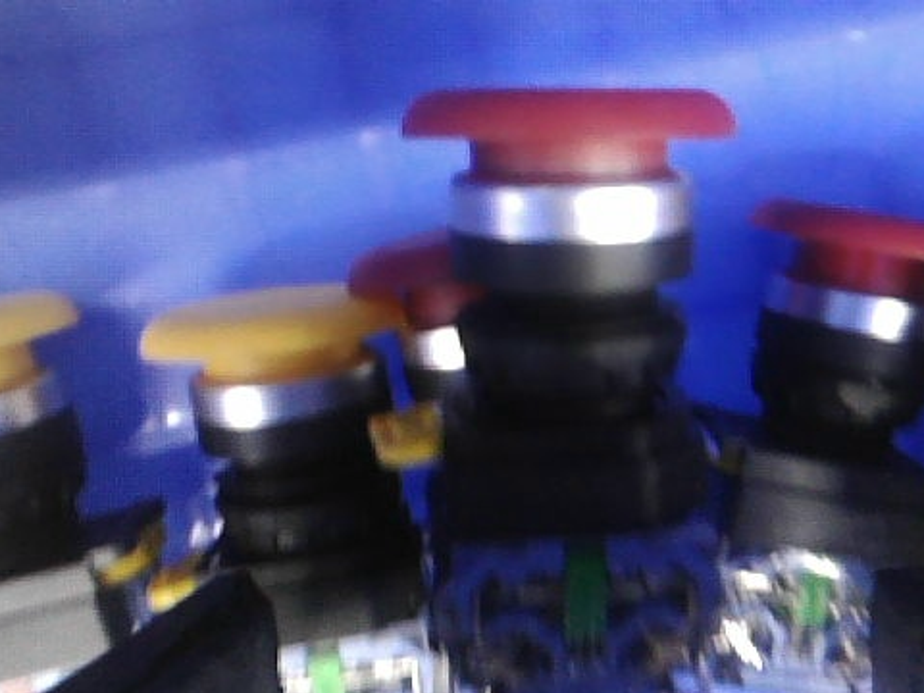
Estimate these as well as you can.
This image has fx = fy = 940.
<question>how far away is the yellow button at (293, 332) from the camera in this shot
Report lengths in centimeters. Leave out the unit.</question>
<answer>13.7</answer>
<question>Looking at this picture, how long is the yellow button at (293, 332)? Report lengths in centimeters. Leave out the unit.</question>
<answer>3.7</answer>
